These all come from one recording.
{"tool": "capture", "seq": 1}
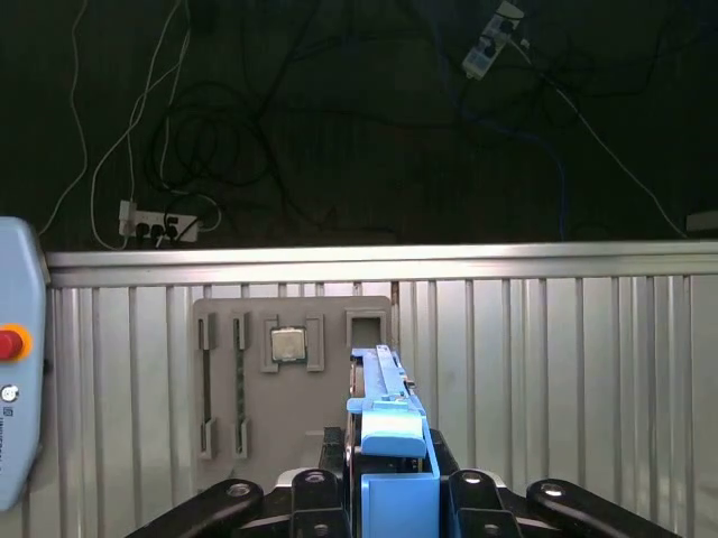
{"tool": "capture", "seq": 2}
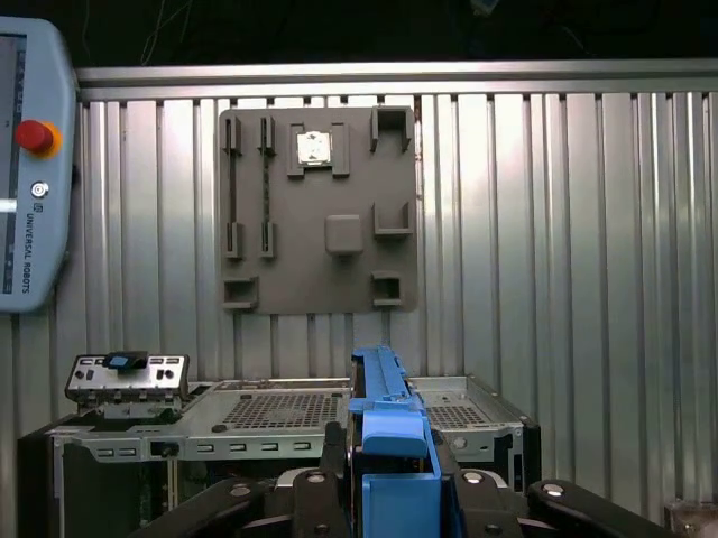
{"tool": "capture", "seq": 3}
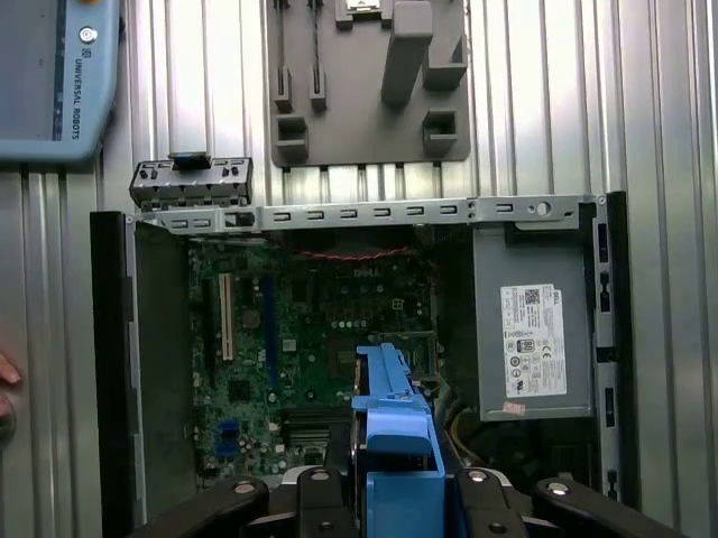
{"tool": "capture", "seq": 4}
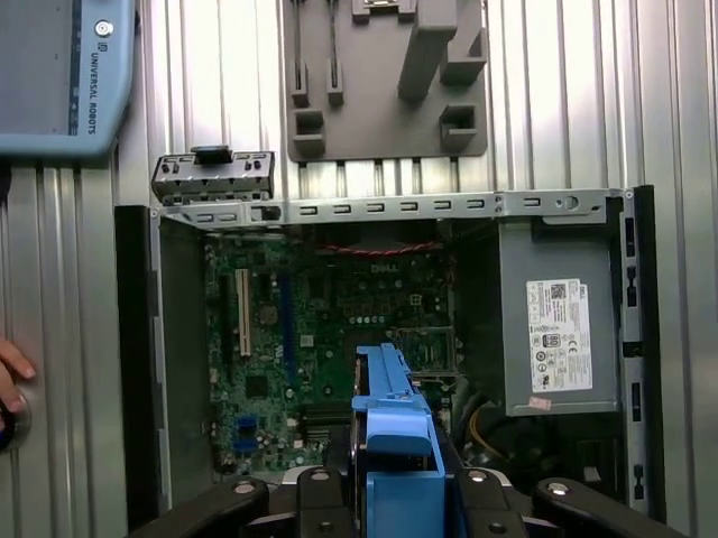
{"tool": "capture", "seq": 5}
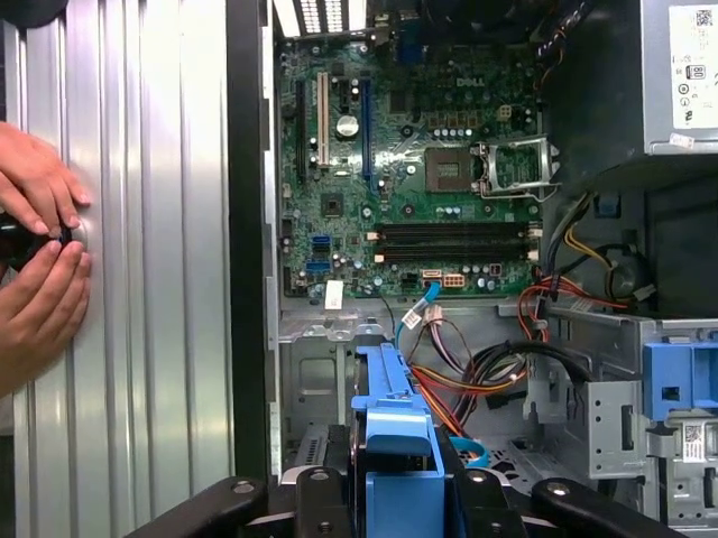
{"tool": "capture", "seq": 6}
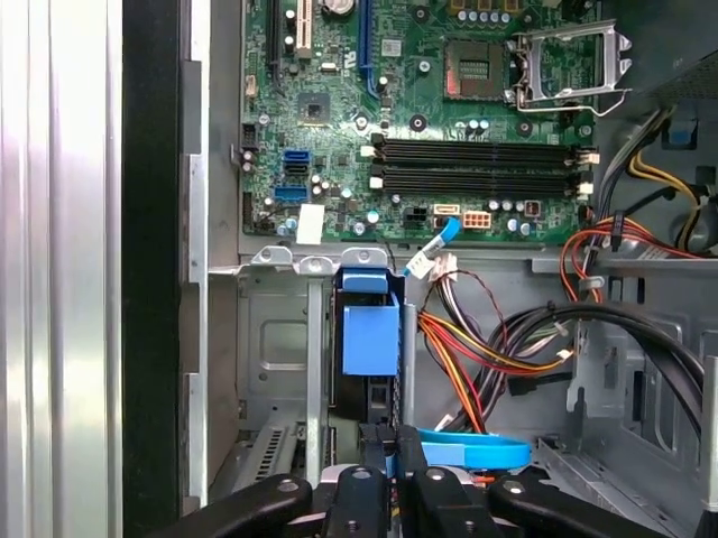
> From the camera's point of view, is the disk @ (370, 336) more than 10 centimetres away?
Yes
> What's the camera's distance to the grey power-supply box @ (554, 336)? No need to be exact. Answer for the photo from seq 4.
31 centimetres
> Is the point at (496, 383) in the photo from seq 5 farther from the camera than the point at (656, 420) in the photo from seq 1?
No
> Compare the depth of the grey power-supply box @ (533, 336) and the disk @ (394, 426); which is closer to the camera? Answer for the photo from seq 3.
The disk
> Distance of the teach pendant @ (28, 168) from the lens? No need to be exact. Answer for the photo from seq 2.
44 centimetres
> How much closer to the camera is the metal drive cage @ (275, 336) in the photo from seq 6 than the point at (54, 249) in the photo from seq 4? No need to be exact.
14 centimetres
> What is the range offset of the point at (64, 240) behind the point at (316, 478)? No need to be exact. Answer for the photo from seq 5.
30 centimetres
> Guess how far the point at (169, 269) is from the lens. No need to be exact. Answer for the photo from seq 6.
15 centimetres
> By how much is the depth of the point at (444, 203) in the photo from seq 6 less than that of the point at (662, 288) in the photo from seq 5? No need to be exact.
10 centimetres
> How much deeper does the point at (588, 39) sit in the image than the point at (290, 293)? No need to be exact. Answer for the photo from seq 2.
86 centimetres
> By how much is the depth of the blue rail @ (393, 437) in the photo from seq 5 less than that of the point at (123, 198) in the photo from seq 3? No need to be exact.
35 centimetres
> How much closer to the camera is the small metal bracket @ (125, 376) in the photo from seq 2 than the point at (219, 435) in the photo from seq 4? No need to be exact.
11 centimetres
